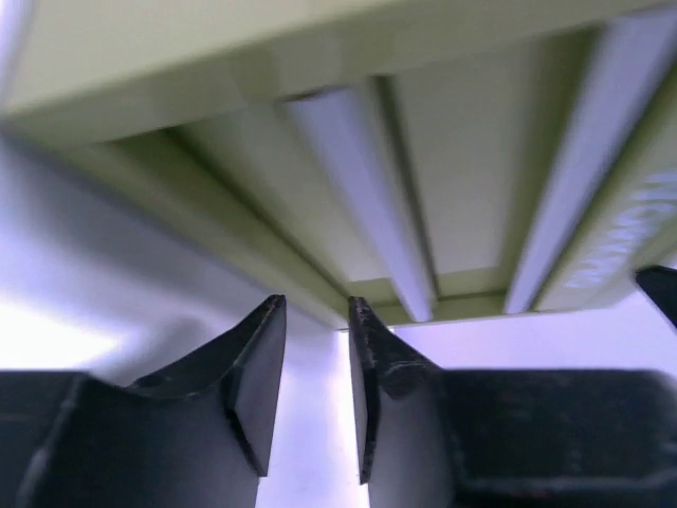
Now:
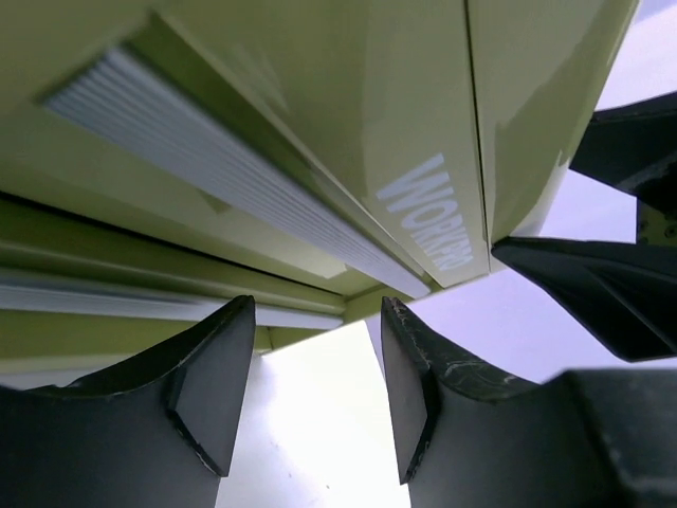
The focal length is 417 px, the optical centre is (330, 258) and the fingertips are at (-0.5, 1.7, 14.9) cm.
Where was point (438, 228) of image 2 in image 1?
[629, 232]
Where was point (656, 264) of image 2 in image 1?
out of view
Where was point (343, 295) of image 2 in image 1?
[440, 294]
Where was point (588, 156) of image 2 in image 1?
out of view
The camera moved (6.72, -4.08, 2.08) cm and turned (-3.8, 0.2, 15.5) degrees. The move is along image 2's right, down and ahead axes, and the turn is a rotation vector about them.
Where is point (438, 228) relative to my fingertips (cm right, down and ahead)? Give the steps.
In image 1: (629, 232)
Lens distortion: small
Corrected for the turn = (629, 232) rotated by (3.8, -0.2, -15.5) degrees = (609, 125)
Shift in x = 609 - 438 = 171 px
Pixels from centre = 609 - 330 = 279 px
Depth = (focal length · move right - pixels from centre · move ahead) / shift = (417 · 6.72 - 279 · 2.08) / 171 = (2802.24 - 580.32) / 171 = 2221.92 / 171 = 13.0 cm
Right of the camera = (x - centre x) · depth / focal length = (438 - 330) · 13.0 / 417 = 3.4 cm
Down from the camera = (y - centre y) · depth / focal length = (228 - 258) · 13.0 / 417 = -0.9 cm
Offset = (right, down, depth) - fingertips = (3.4, -0.9, 13.0) - (-0.5, 1.7, 14.9) = (3.9, -2.6, -1.9) cm
Would closing now pinch that exact spot? no
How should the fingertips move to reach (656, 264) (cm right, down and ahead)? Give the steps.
In image 1: out of view, so can't triangulate
Depth ≈ 14.6 cm
Right of the camera ≈ 11.6 cm
Down from the camera ≈ 0.2 cm
Offset = (right, down, depth) - fingertips = (11.6, 0.2, 14.6) - (-0.5, 1.7, 14.9) = (12.1, -1.5, -0.3) cm
Would closing now pinch that exact spot? no
